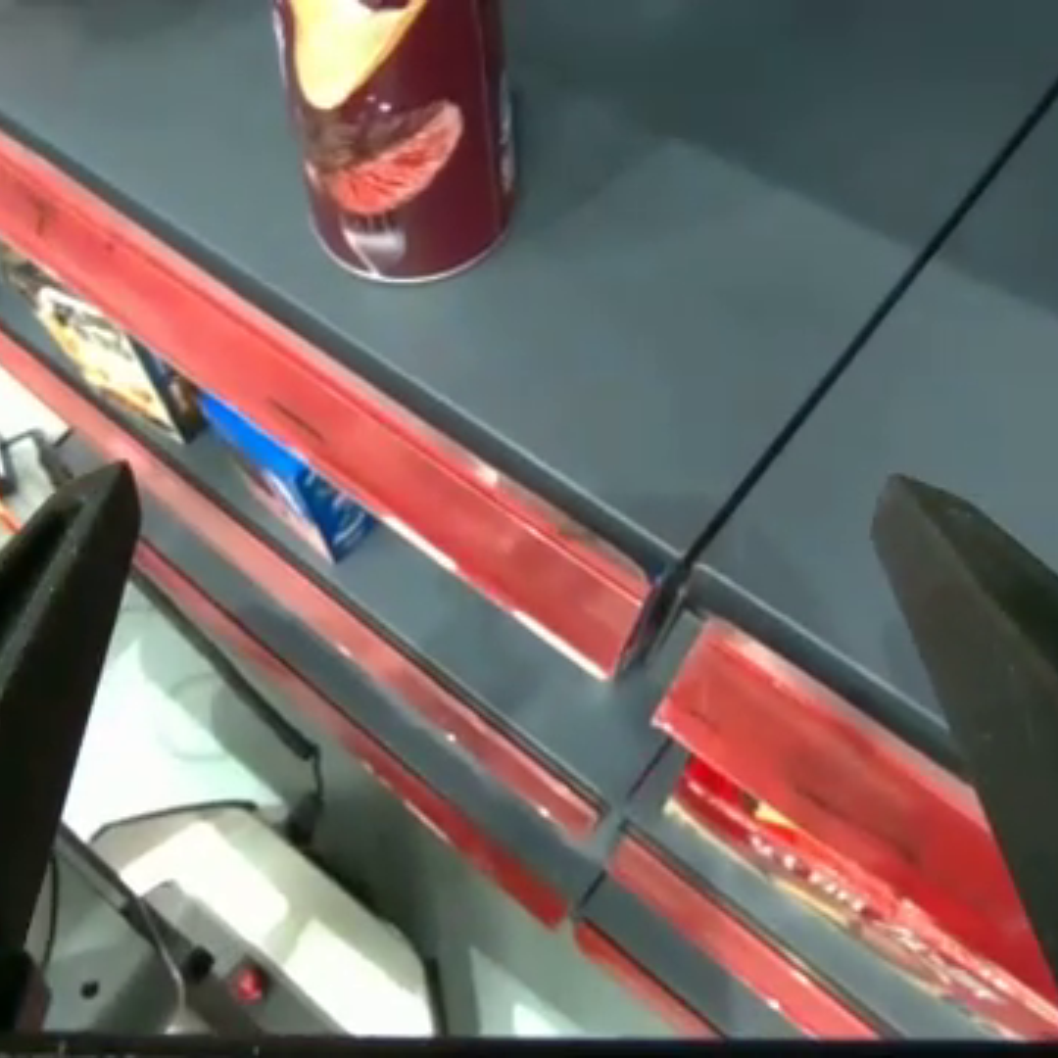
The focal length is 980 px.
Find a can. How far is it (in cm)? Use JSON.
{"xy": [395, 74], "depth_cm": 23.1}
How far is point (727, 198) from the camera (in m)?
0.315
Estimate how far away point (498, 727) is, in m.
0.703
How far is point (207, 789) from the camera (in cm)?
128.8
